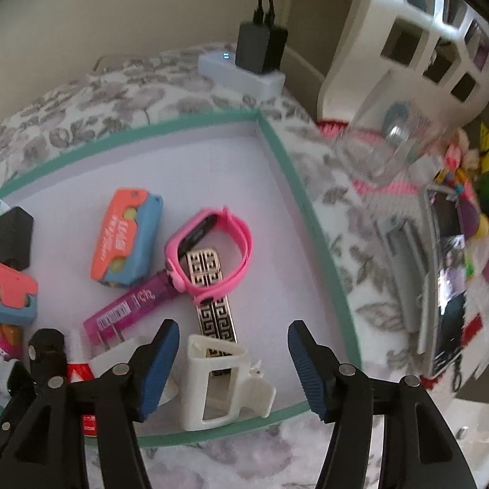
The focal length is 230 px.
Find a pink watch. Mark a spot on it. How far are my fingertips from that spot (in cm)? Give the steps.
Where the fingertips would meet: at (233, 326), depth ≈ 12.9 cm
Pink watch: at (209, 220), depth ≈ 15.4 cm
Forward = object depth − fingertip depth = 15.4 − 12.9 = 2.5 cm
Right of the fingertips ≈ -1.6 cm
Down from the fingertips ≈ -6.4 cm
Straight-line distance = √(forward² + right² + down²) = √(2.5² + (-1.6)² + (-6.4)²) = 7.1 cm
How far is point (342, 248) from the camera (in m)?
0.176
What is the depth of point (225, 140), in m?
0.201
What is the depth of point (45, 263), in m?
0.155
